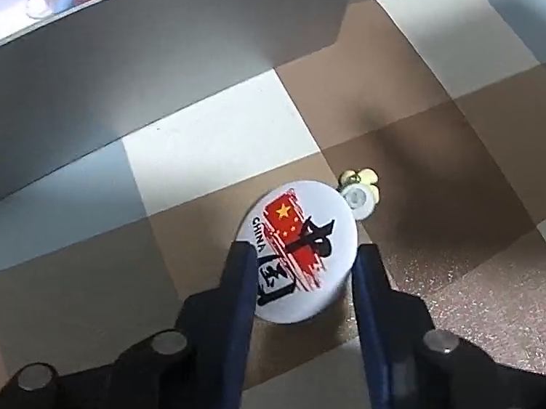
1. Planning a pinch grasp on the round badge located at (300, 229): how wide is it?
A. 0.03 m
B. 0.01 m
A.
